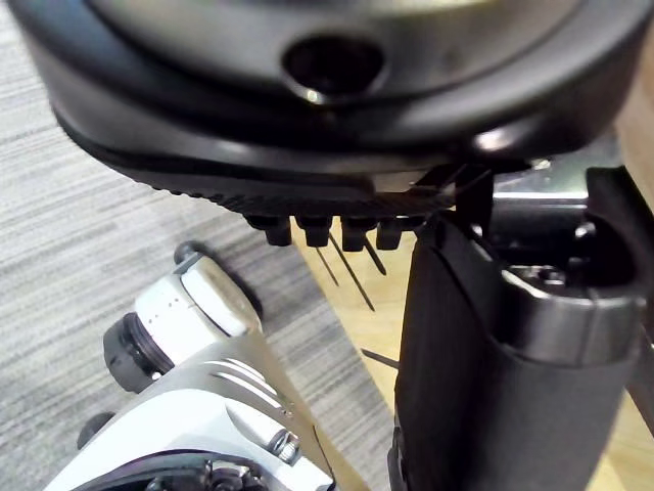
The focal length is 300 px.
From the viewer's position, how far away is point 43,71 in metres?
0.04

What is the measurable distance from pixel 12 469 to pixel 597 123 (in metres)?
0.86

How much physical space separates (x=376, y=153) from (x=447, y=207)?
1.27 inches

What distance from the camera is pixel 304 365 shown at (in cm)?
66.8

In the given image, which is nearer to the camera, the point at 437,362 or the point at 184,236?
the point at 437,362

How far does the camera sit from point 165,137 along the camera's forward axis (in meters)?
0.05

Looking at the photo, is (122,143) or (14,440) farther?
(14,440)

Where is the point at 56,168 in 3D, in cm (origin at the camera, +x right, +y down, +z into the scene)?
(-52.9, -17.9, 56.7)

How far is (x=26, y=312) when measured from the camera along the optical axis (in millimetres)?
541

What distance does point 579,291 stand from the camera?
0.136 feet

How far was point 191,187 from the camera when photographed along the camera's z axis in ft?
0.21

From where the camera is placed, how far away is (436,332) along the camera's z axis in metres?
0.07

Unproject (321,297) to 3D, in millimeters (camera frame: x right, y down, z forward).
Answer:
(-41, 76, 687)

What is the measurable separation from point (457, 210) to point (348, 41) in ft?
0.13

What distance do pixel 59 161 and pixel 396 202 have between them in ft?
2.47

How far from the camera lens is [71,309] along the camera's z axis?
1.828 ft

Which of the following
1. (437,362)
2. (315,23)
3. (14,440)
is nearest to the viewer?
(315,23)

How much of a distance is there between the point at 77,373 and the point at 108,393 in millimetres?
65

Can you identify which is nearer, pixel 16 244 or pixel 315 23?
pixel 315 23

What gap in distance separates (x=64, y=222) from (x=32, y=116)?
21.3 cm

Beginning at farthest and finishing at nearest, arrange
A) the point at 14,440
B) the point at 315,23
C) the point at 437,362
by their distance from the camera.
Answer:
the point at 14,440, the point at 437,362, the point at 315,23

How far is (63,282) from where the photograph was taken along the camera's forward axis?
1.826 feet

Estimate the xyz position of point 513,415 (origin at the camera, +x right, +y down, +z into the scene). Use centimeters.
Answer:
(2.7, 2.4, 4.8)
